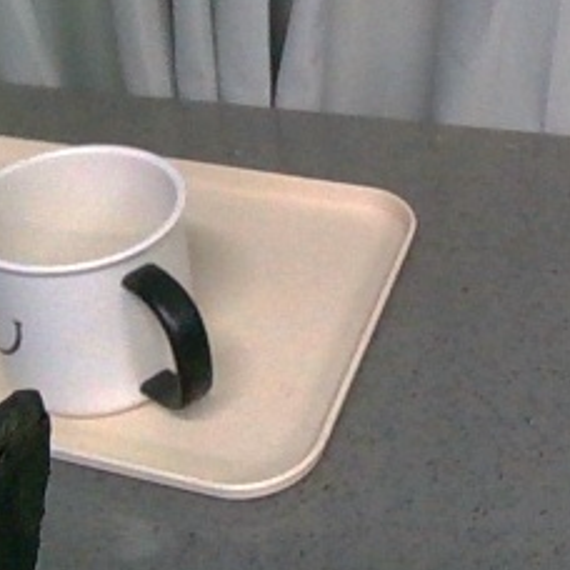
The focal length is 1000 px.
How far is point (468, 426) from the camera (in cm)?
43.8
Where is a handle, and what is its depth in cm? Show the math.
Pixel: (176, 388)
Edge pixels: (158, 268), (181, 406)
Apparent size = sqrt((181 - 158)**2 + (406 - 268)**2) = 140 px
Actual size ~ 6.1 cm
Depth = focal length * actual size / apparent size = 1000 * 6.1 / 140 = 43.6 cm
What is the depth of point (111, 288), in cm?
40.7
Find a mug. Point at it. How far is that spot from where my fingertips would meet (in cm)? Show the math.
Where the fingertips would meet: pixel (459, 425), depth ~ 10.0 cm
Mug: pixel (71, 233), depth ~ 48.4 cm
Forward = object depth - fingertip depth = 48.4 - 10.0 = 38.4 cm
Right of the fingertips ~ -15.8 cm
Down from the fingertips ~ -0.7 cm
Distance = sqrt(forward**2 + right**2 + down**2) = sqrt(38.4**2 + (-15.8)**2 + (-0.7)**2) = 41.5 cm
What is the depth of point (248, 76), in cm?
69.8
